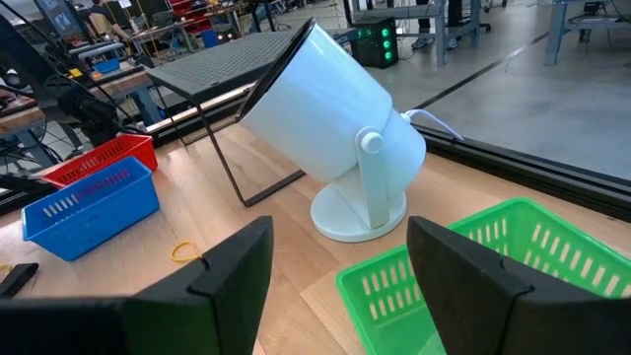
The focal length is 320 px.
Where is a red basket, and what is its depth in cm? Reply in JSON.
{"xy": [84, 164], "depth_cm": 57.2}
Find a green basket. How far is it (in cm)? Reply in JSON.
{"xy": [516, 228], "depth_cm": 23.6}
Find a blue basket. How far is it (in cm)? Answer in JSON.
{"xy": [80, 216], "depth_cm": 38.3}
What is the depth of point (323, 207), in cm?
35.5
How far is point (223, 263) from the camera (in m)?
0.070
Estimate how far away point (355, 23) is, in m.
3.271
